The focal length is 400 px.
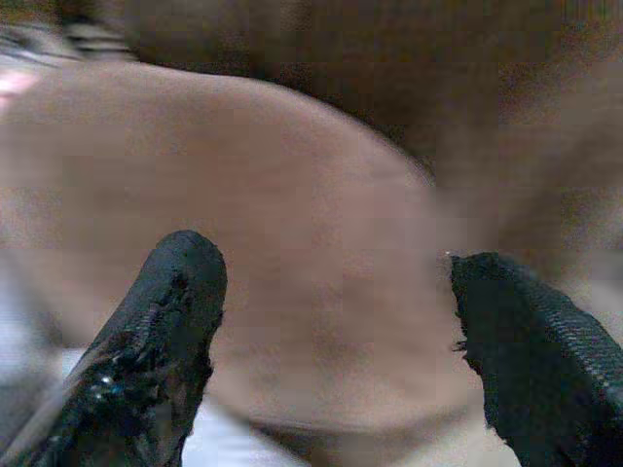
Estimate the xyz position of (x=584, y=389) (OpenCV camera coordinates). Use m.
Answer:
(0.040, 0.023, 0.058)

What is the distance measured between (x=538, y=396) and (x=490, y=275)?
2.6 cm

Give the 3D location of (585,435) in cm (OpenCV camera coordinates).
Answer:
(4.1, 3.0, 5.8)

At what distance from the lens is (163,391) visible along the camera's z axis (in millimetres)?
63

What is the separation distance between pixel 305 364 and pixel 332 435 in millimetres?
58

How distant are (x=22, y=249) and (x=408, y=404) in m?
0.34

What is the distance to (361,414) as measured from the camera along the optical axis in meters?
0.30

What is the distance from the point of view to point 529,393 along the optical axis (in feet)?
0.23

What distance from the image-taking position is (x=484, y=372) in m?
0.09

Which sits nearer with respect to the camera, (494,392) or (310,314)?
(494,392)

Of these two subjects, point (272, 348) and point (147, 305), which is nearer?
point (147, 305)

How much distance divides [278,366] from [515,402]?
0.24 m

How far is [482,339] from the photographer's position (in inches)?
3.40

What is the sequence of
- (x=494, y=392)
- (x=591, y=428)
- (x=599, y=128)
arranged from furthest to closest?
(x=599, y=128), (x=494, y=392), (x=591, y=428)

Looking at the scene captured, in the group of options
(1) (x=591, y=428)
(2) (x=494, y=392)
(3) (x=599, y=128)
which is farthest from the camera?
(3) (x=599, y=128)

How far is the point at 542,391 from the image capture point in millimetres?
66

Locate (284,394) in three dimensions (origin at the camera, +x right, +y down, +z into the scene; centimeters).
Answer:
(-1.8, 11.9, 28.7)

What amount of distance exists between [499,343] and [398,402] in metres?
0.27

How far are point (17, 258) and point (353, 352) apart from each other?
27.8 centimetres

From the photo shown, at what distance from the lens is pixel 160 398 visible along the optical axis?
0.205ft

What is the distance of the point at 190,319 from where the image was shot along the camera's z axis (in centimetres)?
7.4

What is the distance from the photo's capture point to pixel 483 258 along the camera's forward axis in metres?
0.09
